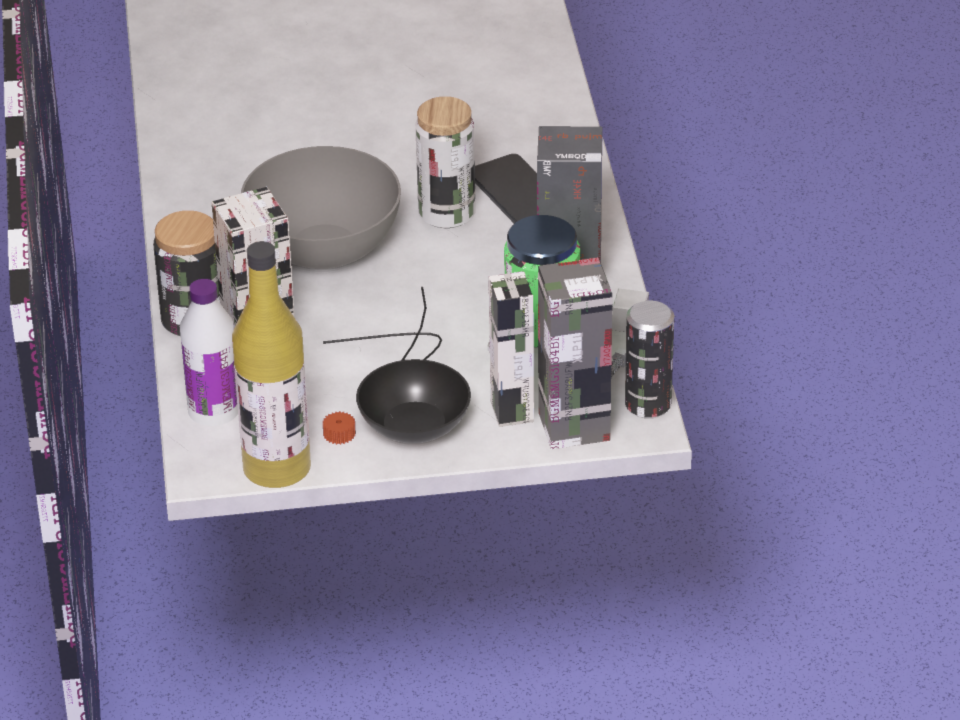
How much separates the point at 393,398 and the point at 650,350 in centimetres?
30.4

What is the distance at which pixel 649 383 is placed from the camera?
3.512 metres

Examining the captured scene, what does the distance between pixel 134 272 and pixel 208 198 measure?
971mm

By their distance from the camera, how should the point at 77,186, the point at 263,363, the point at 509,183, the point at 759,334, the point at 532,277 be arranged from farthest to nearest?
the point at 77,186 → the point at 759,334 → the point at 509,183 → the point at 532,277 → the point at 263,363

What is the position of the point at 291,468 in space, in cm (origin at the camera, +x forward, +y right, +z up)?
(345.6, -20.7, -11.9)

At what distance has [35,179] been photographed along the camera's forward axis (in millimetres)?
3674

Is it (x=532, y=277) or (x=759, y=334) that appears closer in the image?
(x=532, y=277)

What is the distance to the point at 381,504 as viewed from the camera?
14.481ft

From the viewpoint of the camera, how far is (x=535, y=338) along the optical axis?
11.925 ft

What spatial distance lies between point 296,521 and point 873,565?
801 mm

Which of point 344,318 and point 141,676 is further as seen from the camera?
point 141,676

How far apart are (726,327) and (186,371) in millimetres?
1382

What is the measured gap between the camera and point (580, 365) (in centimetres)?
344.2

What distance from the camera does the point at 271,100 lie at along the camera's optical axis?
13.290ft

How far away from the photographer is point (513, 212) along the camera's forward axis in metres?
3.842

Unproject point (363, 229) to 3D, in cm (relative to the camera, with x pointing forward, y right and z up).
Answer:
(381.9, -14.1, 15.8)

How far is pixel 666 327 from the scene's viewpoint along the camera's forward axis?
3.469 m
